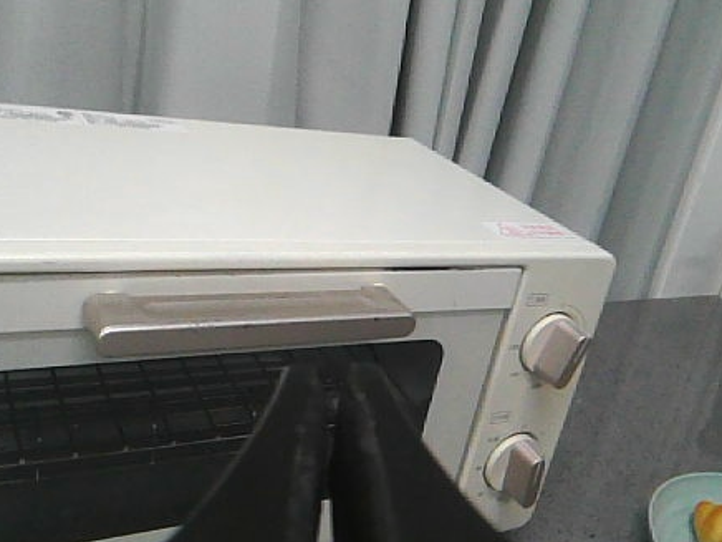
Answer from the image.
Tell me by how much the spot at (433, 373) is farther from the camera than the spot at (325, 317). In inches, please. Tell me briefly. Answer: Close to 3.5 inches.
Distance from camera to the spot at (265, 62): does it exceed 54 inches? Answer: Nope.
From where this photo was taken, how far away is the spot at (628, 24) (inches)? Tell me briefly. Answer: 31.1 inches from the camera.
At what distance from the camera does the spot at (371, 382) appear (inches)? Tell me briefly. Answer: 4.2 inches from the camera.
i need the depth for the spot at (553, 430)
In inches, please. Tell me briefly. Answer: Roughly 18.6 inches from the viewpoint.
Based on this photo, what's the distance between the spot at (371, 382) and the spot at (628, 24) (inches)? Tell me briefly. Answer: Roughly 30.5 inches in a straight line.
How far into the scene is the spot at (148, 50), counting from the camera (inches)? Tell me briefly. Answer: Approximately 23.8 inches.
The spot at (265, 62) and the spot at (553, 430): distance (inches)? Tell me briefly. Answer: Looks like 13.4 inches.
